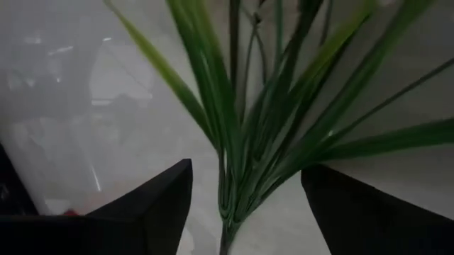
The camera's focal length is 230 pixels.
Prompt: Give the lateral move that would center the gripper on the stem at column 234, row 156. I need it in centimetres.
Response: Left 0.8cm

Prompt: how far ahead of the gripper tips is the stem at column 234, row 156 along its axis
I need it in centimetres.
Response: 1.6cm

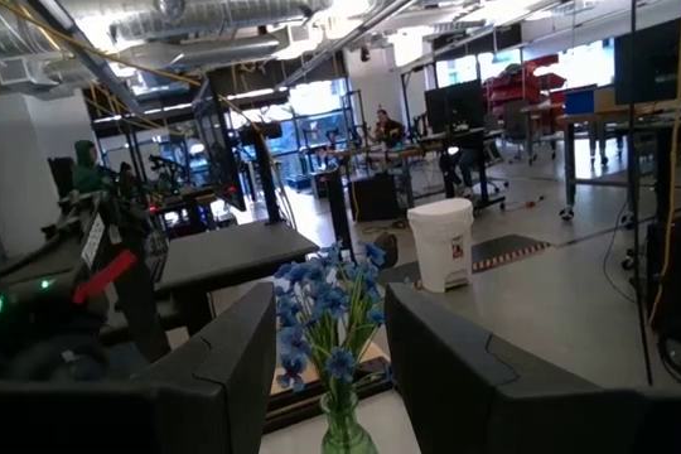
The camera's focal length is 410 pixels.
Prompt: how far ahead of the gripper tips is the blue flowers at column 323, row 303 along its axis
I need it in centimetres.
Response: 26.0cm

